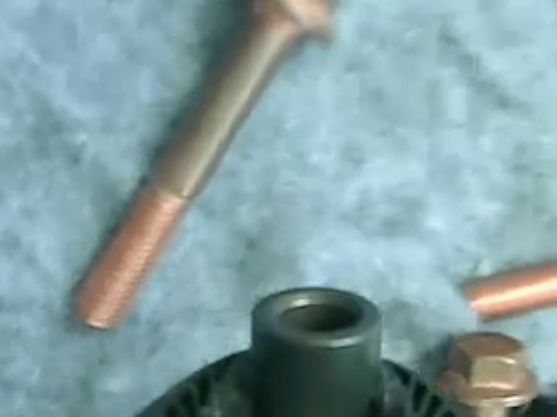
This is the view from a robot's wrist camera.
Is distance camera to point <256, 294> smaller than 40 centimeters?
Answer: yep
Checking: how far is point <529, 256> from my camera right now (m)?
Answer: 0.165 meters
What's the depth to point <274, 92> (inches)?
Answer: 6.1 inches
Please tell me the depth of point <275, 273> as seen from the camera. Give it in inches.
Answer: 6.3 inches
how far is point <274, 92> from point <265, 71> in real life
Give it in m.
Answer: 0.010 meters
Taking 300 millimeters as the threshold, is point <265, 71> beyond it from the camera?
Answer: nope
